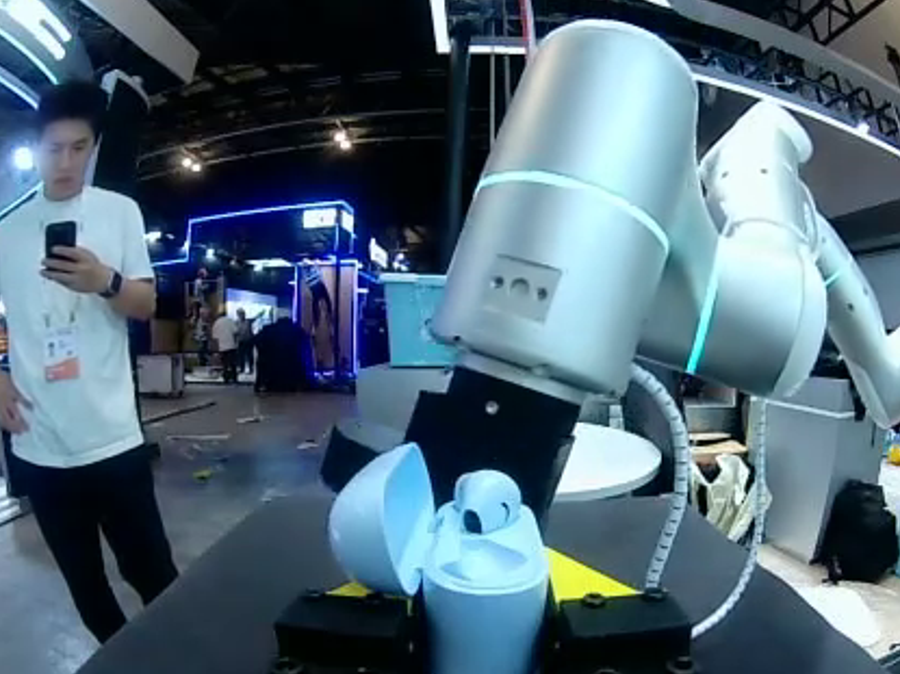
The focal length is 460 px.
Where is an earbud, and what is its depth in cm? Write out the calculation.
Position in the image: (489, 501)
Opposite edges: (477, 470), (497, 530)
Size in pixels = sqrt((497 - 477)**2 + (530 - 470)**2) = 63 px
True size ~ 1.4 cm
Distance = focal length * true size / size in pixels = 460 * 1.4 / 63 = 10.2 cm
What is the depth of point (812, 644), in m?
0.278
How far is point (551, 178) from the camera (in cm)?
17.2
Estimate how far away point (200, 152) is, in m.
5.031
